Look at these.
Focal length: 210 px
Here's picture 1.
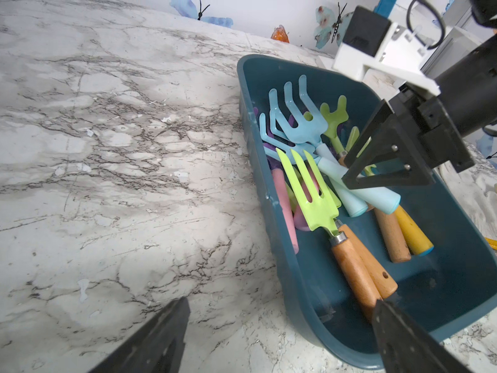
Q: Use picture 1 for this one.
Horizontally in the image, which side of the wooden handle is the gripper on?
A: left
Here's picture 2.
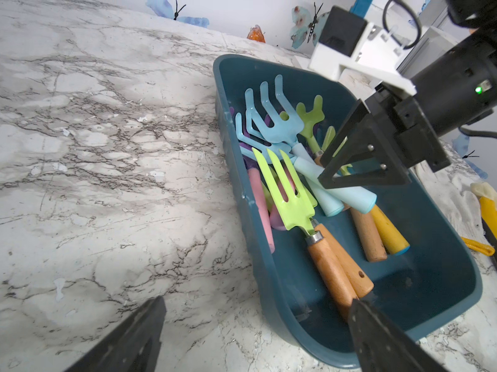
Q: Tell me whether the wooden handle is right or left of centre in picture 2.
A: right
